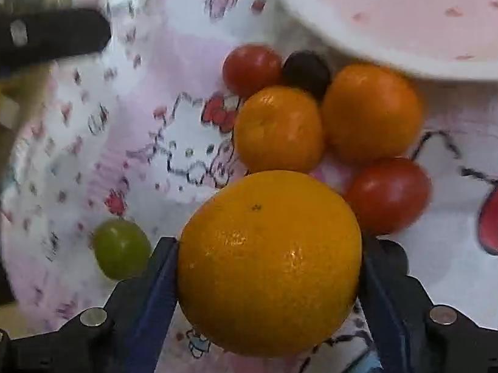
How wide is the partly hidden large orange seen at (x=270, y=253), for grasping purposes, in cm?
5.3 cm
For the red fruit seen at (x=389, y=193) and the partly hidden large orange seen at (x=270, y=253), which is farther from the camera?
the red fruit
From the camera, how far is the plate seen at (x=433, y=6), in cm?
17.4 cm
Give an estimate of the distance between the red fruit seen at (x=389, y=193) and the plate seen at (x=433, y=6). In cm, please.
10.7 cm
